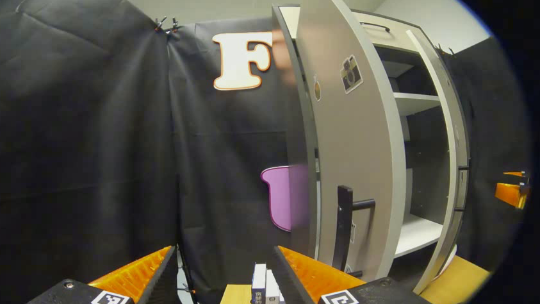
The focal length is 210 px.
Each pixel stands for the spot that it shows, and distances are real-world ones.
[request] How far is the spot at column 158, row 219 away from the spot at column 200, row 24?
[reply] Approx. 35.2 in.
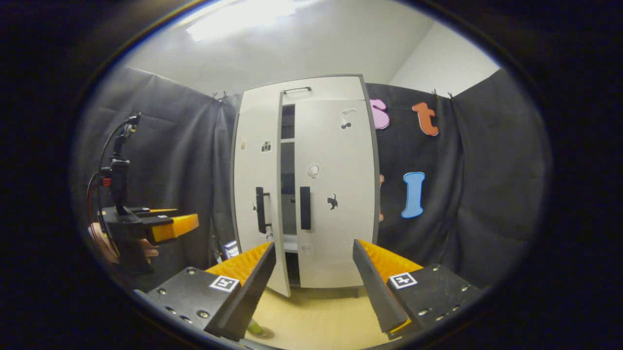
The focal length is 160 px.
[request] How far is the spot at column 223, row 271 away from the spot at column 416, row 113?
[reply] Approx. 46.5 in.
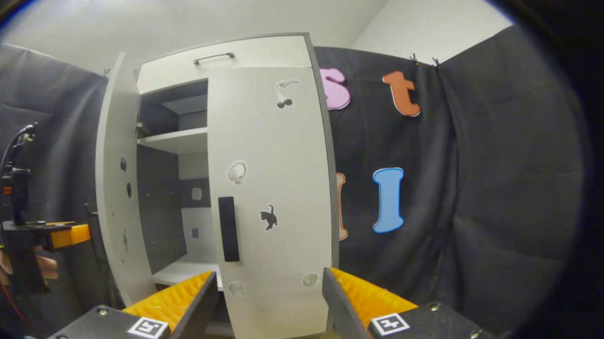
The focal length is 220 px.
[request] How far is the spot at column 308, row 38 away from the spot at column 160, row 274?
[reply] Approx. 36.4 in.
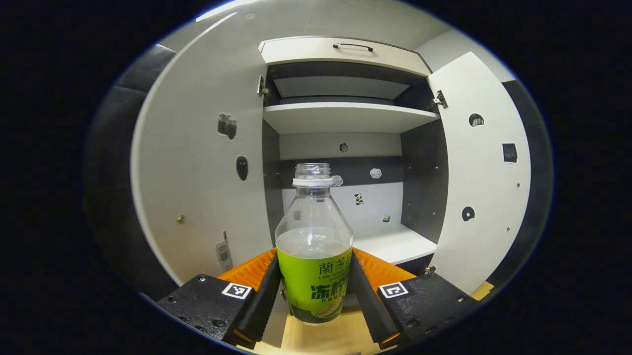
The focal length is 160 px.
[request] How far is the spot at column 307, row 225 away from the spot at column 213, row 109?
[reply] Approx. 6.5 in.
